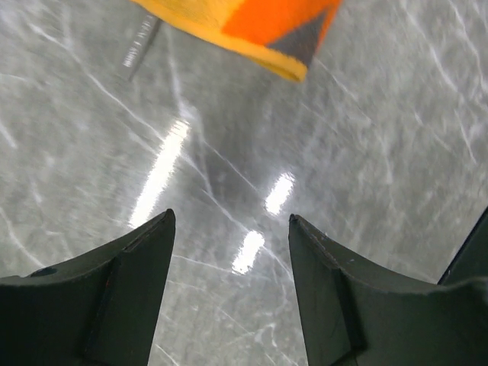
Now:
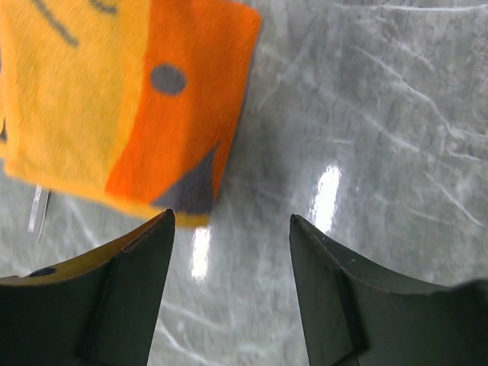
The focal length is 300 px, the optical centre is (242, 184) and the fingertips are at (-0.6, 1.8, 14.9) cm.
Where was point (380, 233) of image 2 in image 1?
[408, 147]
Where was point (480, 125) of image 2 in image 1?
out of view
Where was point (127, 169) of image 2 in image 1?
[249, 12]
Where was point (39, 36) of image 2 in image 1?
out of view
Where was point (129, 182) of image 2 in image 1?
[249, 24]
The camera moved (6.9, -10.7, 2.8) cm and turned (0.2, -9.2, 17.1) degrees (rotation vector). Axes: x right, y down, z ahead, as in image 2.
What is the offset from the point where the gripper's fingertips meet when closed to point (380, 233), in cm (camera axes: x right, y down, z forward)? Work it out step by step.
Match in image 1: (408, 147)
Lens distortion: small
With the camera's turn undone = (408, 147) rotated by (-0.2, 9.2, -17.1) degrees = (456, 84)
Disparity in y = 84 − 233 = -149 px
Pixels from centre = 84 − 184 = -100 px
Depth = (focal length × move down − pixels from centre × move ahead) / disparity = (300 × (-10.7) − (-100) × 2.8) / (-149) = (-3210 − (-280)) / (-149) = -2930 / (-149) = 19.7 cm
Right of the camera = (x − centre x) × depth / focal length = (380 − 242) × 19.7 / 300 = 9.1 cm
Down from the camera = (y − centre y) × depth / focal length = (233 − 184) × 19.7 / 300 = 3.2 cm
From the fingertips = (right, down, depth) − fingertips = (9.1, 3.2, 19.7) − (-0.6, 1.8, 14.9) = (9.7, 1.4, 4.8) cm
Between the fingers? no
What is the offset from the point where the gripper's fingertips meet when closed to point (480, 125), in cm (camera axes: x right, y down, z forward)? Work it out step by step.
Match in image 1: out of view, so can't triangulate
Depth by eye ≈ 17.8 cm
Right of the camera ≈ 14.3 cm
Down from the camera ≈ -3.6 cm
From the fingertips = (right, down, depth) − fingertips = (14.3, -3.6, 17.8) − (-0.6, 1.8, 14.9) = (14.9, -5.4, 2.9) cm
Between the fingers? no
